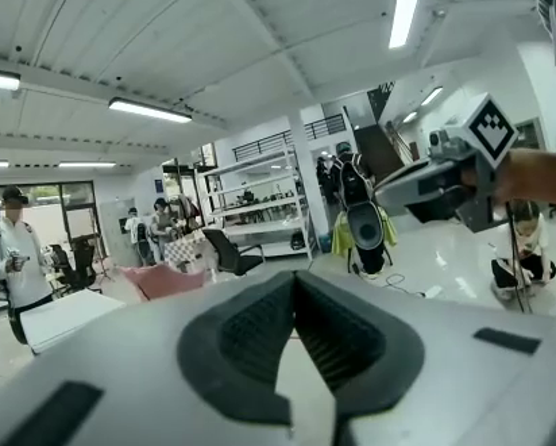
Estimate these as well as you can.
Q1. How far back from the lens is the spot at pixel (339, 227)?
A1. 2.20 metres.

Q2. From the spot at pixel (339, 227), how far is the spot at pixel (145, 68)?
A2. 2.65 metres.

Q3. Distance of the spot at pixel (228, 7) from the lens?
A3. 1.00 metres.

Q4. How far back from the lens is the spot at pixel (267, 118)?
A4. 3.17 metres.

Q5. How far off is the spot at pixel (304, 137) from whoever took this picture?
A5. 3.06 metres.

